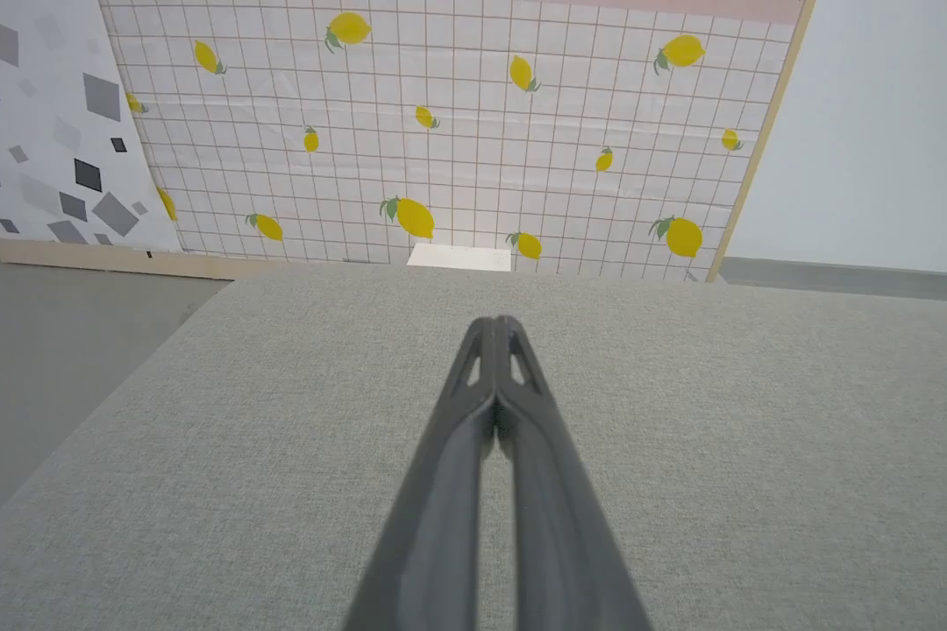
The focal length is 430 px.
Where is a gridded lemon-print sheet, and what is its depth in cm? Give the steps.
Pixel: (367, 128)
Edges: (143, 140), (756, 140)
Size in the image = 756 - 143 = 613 px
Actual size: about 122.5 cm
Distance = focal length * actual size / size in the image = 430 * 122.5 / 613 = 85.9 cm
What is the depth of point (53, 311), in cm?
95.5
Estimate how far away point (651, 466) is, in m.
0.245
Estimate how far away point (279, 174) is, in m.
0.891
